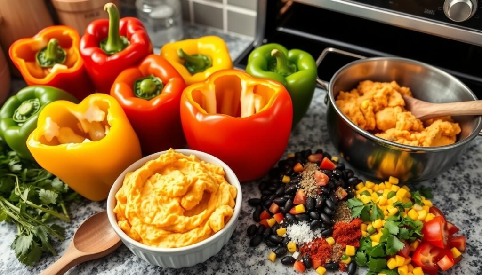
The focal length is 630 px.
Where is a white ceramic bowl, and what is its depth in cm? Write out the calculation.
Pixel: (181, 252)
Edge pixels: (116, 232), (239, 214)
Size in the image = √((239 - 116)² + (232 - 214)²) = 124 px
Actual size ≈ 10.9 cm
Distance = focal length · actual size / size in the image = 630 · 10.9 / 124 = 55.4 cm
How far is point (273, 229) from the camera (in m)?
0.60
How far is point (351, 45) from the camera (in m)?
0.77
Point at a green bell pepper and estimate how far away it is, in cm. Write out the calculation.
Pixel: (286, 73)
Edge pixels: (259, 47), (311, 98)
Size in the image = √((311 - 259)² + (98 - 47)²) = 73 px
Actual size ≈ 7.8 cm
Distance = focal length · actual size / size in the image = 630 · 7.8 / 73 = 67.3 cm
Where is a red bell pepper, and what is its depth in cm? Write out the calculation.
Pixel: (153, 102)
Edge pixels: (142, 61), (163, 150)
Size in the image = √((163 - 142)² + (150 - 61)²) = 91 px
Actual size ≈ 9.4 cm
Distance = focal length · actual size / size in the image = 630 · 9.4 / 91 = 65.1 cm
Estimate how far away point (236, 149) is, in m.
0.61
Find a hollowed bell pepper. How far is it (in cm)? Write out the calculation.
Pixel: (84, 143)
Edge pixels: (34, 130), (140, 158)
Size in the image = √((140 - 34)² + (158 - 130)²) = 110 px
Actual size ≈ 10.6 cm
Distance = focal length · actual size / size in the image = 630 · 10.6 / 110 = 60.7 cm
